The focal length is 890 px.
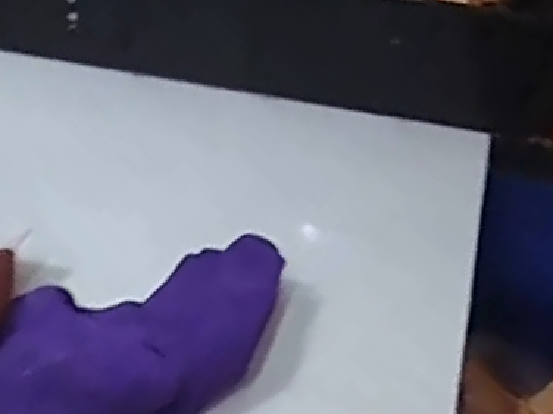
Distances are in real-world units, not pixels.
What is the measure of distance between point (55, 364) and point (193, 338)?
70 mm

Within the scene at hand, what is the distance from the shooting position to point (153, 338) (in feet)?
1.450

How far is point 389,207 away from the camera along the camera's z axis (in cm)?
58.2

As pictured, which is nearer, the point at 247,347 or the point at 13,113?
the point at 247,347

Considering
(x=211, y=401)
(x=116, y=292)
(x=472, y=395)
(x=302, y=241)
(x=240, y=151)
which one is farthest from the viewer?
(x=472, y=395)

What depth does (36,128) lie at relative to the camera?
629 mm

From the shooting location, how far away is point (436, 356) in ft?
1.590

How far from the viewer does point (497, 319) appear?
32.32 inches

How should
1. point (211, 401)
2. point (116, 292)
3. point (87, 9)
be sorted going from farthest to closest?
1. point (87, 9)
2. point (116, 292)
3. point (211, 401)

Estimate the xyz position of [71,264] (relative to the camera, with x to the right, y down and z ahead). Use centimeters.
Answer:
(-11.9, 3.4, 51.2)

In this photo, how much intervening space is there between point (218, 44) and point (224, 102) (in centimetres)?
4.8

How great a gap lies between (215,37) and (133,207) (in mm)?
195

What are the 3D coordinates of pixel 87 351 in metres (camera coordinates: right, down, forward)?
(-0.089, 0.068, 0.419)

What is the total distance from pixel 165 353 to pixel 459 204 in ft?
0.833

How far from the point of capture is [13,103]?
654 millimetres

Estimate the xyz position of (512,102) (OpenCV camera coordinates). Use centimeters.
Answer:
(20.2, -9.0, 76.1)

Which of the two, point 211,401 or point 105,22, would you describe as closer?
point 211,401

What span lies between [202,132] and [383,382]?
25.2cm

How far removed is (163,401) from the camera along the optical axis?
410 millimetres

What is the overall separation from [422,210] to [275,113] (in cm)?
15.0

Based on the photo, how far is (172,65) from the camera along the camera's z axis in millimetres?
709

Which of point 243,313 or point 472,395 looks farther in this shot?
point 472,395

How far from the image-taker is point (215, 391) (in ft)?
1.429
